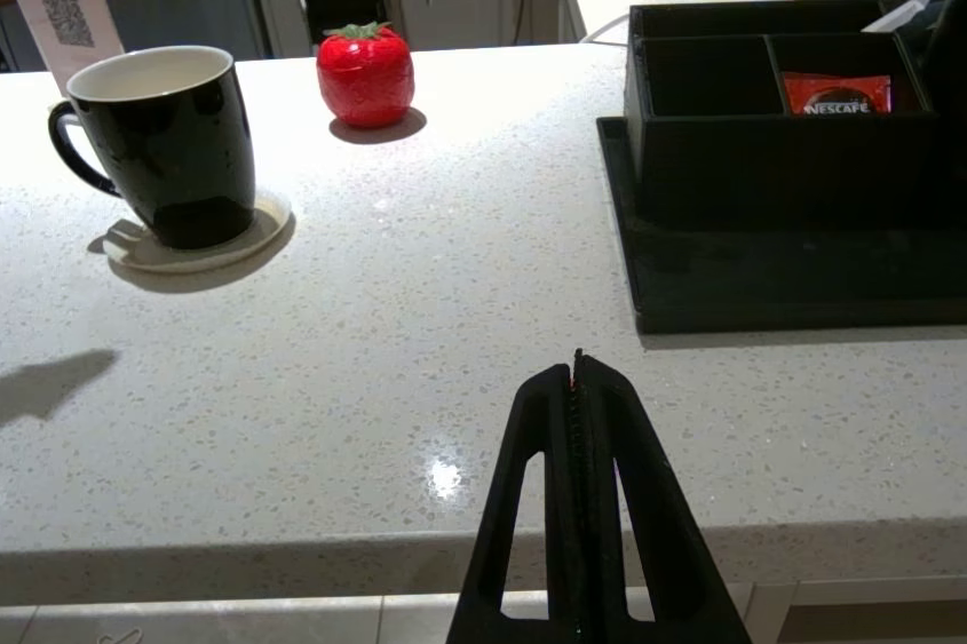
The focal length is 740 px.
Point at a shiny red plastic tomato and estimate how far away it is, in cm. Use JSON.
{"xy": [364, 73], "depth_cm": 53.7}
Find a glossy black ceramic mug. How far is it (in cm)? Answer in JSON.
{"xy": [163, 144], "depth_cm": 39.5}
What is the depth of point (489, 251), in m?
0.426
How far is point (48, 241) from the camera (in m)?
0.465
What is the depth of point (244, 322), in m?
0.386
